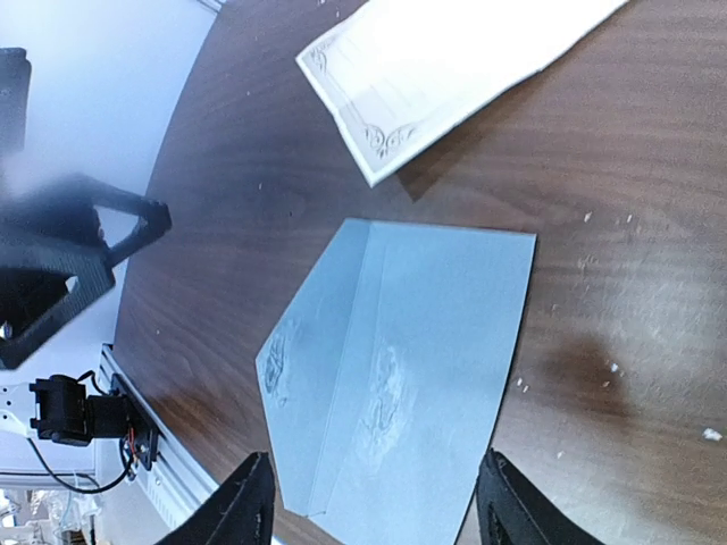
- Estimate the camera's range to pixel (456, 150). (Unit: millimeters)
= 227
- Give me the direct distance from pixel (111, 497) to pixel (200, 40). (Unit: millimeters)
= 897
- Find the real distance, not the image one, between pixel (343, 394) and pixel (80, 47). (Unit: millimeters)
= 715
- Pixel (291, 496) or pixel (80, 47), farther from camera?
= pixel (80, 47)
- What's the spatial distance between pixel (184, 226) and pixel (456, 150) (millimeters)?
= 353
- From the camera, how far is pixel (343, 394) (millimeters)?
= 242
